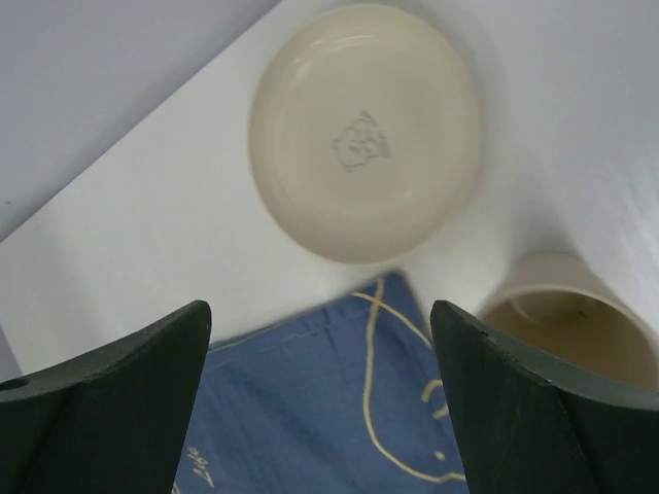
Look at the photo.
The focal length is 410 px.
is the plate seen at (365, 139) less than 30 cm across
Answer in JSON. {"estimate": true}
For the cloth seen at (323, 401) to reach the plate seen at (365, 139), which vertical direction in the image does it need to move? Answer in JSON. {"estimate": "up"}
